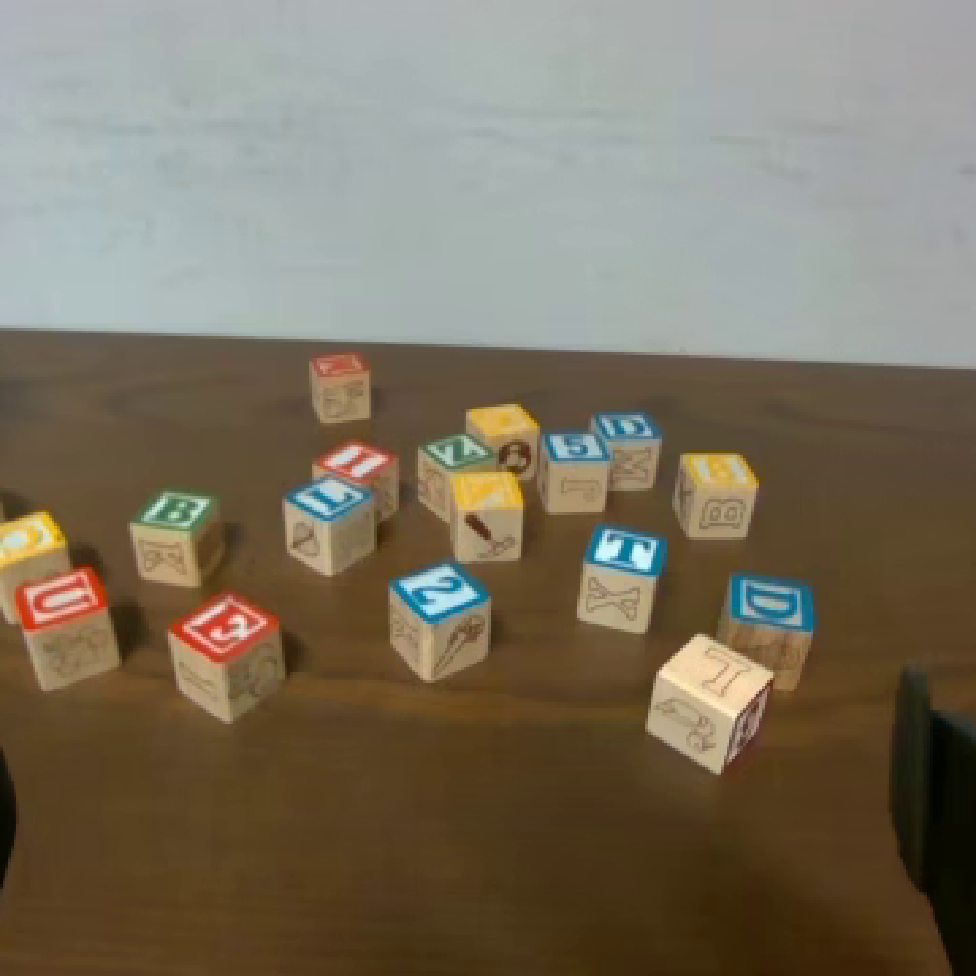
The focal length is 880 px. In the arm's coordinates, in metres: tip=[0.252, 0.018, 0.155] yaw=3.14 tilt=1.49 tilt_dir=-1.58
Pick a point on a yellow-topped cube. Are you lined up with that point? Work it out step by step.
Yellow-topped cube: pixel (489, 492)
Going straight down, the gripper lands: below the picture
Error right in the picture ≈ 0.020 m
Error up in the picture ≈ 0.280 m
Picture right, in the arm's axes = (cos(yaw), sin(yaw)) = (cos(3.14), sin(3.14)) = (-1.000, 0.002)
Picture up, in the arm's axes = (-sin(yaw), cos(yaw)) = (-0.002, -1.000)
Move = error right × picture right + error up × picture up = 0.020 × (-1.000, 0.002) + 0.280 × (-0.002, -1.000) = (-0.021, -0.280) m
Target = tip + move = (0.252, 0.018) + (-0.021, -0.280) = (0.231, -0.262) m
Distance to move = √((-0.021)² + (-0.280)²) = 0.281 m
Lined up (within 0.02 m)? 0.281 ≥ 0.02, so no
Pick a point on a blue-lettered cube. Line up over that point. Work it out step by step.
Blue-lettered cube: pixel (440, 600)
Going straight down, the gripper lands: below the picture
Error right in the picture ≈ -0.001 m
Error up in the picture ≈ 0.203 m
Picture right, in the arm's axes = (cos(yaw), sin(yaw)) = (cos(3.14), sin(3.14)) = (-1.000, 0.002)
Picture up, in the arm's axes = (-sin(yaw), cos(yaw)) = (-0.002, -1.000)
Move = error right × picture right + error up × picture up = -0.001 × (-1.000, 0.002) + 0.203 × (-0.002, -1.000) = (0.001, -0.203) m
Target = tip + move = (0.252, 0.018) + (0.001, -0.203) = (0.253, -0.185) m
Distance to move = √(0.001² + (-0.203)²) = 0.203 m
Lined up before the move (within 0.02 m)? 0.203 ≥ 0.02, so no
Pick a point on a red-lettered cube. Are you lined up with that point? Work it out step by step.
Red-lettered cube: pixel (229, 668)
Going straight down, the gripper lands: below the picture
Error right in the picture ≈ -0.075 m
Error up in the picture ≈ 0.170 m
Picture right, in the arm's axes = (cos(yaw), sin(yaw)) = (cos(3.14), sin(3.14)) = (-1.000, 0.002)
Picture up, in the arm's axes = (-sin(yaw), cos(yaw)) = (-0.002, -1.000)
Move = error right × picture right + error up × picture up = -0.075 × (-1.000, 0.002) + 0.170 × (-0.002, -1.000) = (0.075, -0.170) m
Target = tip + move = (0.252, 0.018) + (0.075, -0.170) = (0.327, -0.152) m
Distance to move = √(0.075² + (-0.170)²) = 0.186 m
Lined up (within 0.02 m)? 0.186 ≥ 0.02, so no
